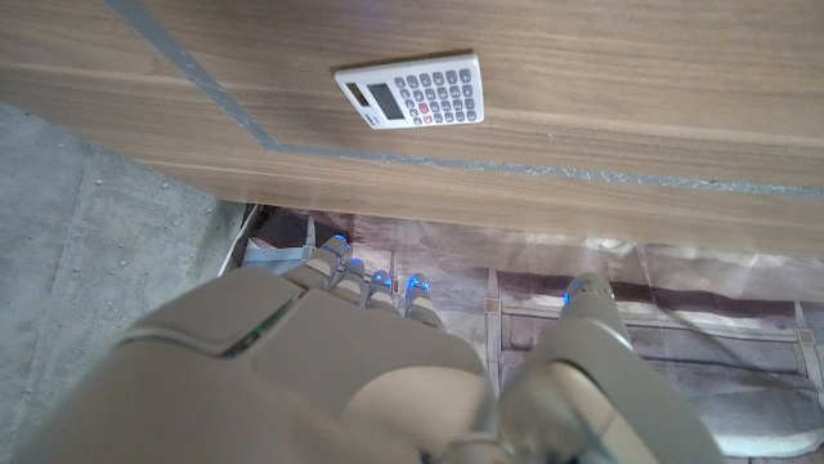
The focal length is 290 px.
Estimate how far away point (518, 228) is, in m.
0.519
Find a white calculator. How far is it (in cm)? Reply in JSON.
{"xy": [421, 92], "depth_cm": 17.4}
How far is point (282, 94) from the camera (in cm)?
20.3
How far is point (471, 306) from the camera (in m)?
0.501
